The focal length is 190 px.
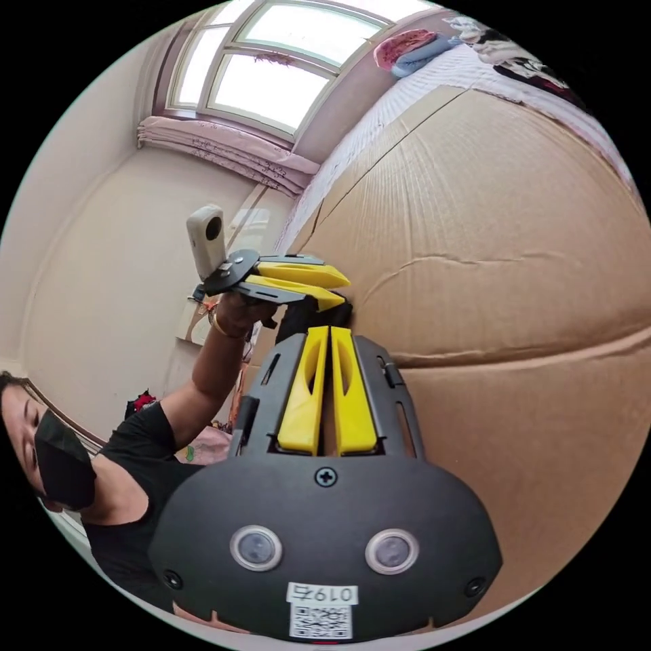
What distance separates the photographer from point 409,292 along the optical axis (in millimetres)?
221

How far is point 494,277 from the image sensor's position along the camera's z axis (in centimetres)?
12.8

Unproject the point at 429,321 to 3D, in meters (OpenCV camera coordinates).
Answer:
(0.108, -0.009, 0.183)

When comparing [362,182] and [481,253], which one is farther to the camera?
[362,182]

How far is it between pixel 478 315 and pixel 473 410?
0.081 m

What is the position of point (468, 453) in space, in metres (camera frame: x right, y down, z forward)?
(0.111, 0.097, 0.106)

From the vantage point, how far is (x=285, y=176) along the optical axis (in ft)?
7.888

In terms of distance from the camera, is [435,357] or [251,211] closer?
[435,357]

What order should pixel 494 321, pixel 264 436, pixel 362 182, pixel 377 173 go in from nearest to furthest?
pixel 264 436
pixel 494 321
pixel 377 173
pixel 362 182

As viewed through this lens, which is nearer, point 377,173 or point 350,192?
point 377,173

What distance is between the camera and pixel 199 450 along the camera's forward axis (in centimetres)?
123.1

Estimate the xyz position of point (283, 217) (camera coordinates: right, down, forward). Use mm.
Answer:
(-679, -1758, 2626)

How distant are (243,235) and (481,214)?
2809mm

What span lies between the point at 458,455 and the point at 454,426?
0.083ft

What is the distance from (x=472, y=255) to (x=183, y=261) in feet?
9.020

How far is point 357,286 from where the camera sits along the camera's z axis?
337 mm

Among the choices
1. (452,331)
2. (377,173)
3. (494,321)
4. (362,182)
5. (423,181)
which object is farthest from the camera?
(362,182)

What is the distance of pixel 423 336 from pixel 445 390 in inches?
2.43

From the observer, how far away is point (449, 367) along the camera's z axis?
0.149m

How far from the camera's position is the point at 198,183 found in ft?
6.778

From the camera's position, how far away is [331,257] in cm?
50.6

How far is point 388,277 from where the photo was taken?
26.5 cm

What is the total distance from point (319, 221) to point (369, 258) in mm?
668
